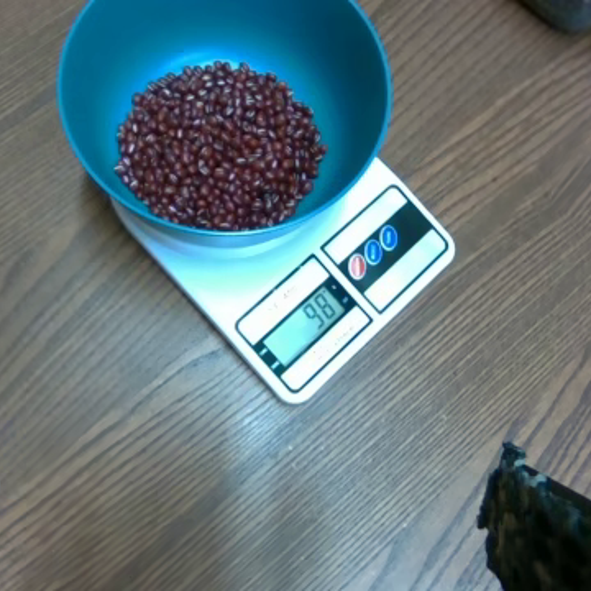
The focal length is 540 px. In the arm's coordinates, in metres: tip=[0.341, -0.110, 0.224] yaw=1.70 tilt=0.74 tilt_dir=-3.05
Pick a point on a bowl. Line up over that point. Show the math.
Bowl: pixel (307, 40)
Spot straight below the gripper: (221, 461)
Offset right in the image: about 0.046 m
Offset up in the image: about 0.240 m
Image right, in the arm's axes = (cos(yaw), sin(yaw)) = (cos(1.70), sin(1.70)) = (-0.129, 0.992)
Image up, in the arm's axes = (-sin(yaw), cos(yaw)) = (-0.992, -0.129)
Move = offset right * image right + offset up * image up = 0.046 * (-0.129, 0.992) + 0.240 * (-0.992, -0.129) = (-0.244, 0.015) m
New position = tip + move = (0.341, -0.110) + (-0.244, 0.015) = (0.097, -0.095) m
Length of the move = sqrt((-0.244)^2 + 0.015^2) = 0.244 m
Lined up before the move (within 0.02 m)? 0.244 >= 0.02, so no
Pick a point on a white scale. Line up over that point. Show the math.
White scale: pixel (299, 294)
Spot straight below the gripper: (221, 461)
Offset right in the image: about 0.045 m
Offset up in the image: about 0.098 m
Image right, in the arm's axes = (cos(yaw), sin(yaw)) = (cos(1.70), sin(1.70)) = (-0.129, 0.992)
Image up, in the arm's axes = (-sin(yaw), cos(yaw)) = (-0.992, -0.129)
Move = offset right * image right + offset up * image up = 0.045 * (-0.129, 0.992) + 0.098 * (-0.992, -0.129) = (-0.103, 0.032) m
New position = tip + move = (0.341, -0.110) + (-0.103, 0.032) = (0.238, -0.078) m
Length of the move = sqrt((-0.103)^2 + 0.032^2) = 0.108 m
Lined up before the move (within 0.02 m)? 0.108 >= 0.02, so no
